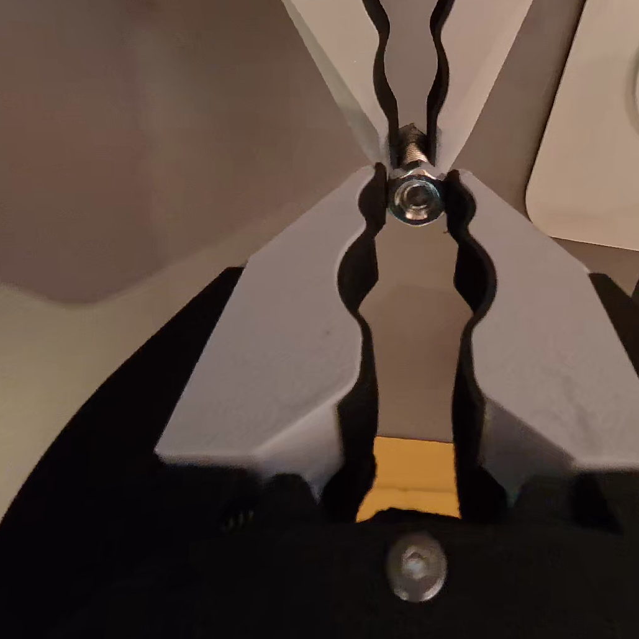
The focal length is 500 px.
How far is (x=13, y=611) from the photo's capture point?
0.06 metres

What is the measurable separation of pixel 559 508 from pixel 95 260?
0.30m

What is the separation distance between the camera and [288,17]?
9.24 inches

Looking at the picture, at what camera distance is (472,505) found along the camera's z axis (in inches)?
13.18

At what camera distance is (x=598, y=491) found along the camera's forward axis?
0.198 feet

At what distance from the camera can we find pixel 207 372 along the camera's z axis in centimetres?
8.2

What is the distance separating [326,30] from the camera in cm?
12.0

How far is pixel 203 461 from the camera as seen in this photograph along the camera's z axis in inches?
2.82

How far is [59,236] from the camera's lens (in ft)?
0.99

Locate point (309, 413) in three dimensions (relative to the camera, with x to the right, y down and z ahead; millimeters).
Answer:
(0, 12, 73)

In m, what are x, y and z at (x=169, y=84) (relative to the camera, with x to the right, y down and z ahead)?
(-0.074, -0.122, 0.256)

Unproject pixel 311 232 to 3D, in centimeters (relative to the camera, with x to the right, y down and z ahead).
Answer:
(-0.1, -1.9, 10.6)

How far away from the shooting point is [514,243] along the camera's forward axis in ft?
0.31
